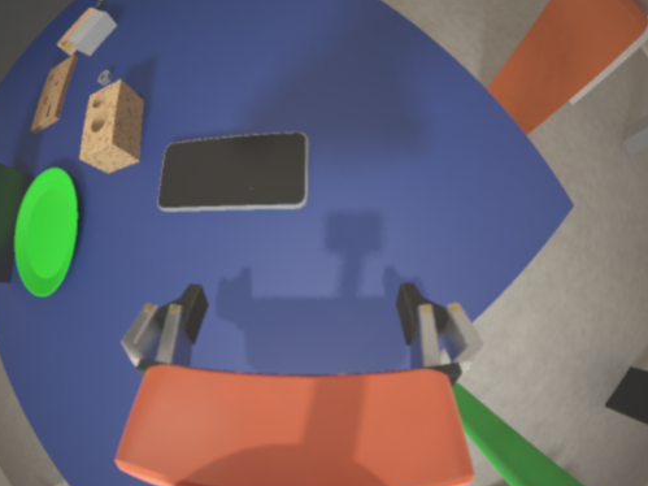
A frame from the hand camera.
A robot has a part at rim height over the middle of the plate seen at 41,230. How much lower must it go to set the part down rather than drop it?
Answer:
1.0 centimetres.
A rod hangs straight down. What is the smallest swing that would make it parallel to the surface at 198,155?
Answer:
90 deg.
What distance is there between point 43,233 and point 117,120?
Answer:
19.5 centimetres.
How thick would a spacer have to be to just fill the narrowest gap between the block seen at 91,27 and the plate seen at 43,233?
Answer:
20.3 centimetres.
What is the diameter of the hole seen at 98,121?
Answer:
2.4 centimetres.
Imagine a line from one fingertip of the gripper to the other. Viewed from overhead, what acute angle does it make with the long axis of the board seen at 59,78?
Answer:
83 deg.
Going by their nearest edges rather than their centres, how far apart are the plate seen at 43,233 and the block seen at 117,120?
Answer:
4.7 centimetres.
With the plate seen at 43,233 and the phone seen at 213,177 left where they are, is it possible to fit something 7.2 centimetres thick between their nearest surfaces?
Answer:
Yes.
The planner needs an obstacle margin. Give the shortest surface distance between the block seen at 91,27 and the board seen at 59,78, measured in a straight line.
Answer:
1.2 centimetres.
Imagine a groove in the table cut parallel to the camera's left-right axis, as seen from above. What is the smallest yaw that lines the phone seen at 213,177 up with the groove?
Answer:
0 deg.
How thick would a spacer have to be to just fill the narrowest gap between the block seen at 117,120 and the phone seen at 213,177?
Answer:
3.7 centimetres.
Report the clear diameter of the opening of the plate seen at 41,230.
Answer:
15.8 centimetres.
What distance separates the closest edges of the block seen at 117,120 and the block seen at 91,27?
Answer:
18.0 centimetres.
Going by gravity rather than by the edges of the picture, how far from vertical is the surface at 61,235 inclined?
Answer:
90 deg.
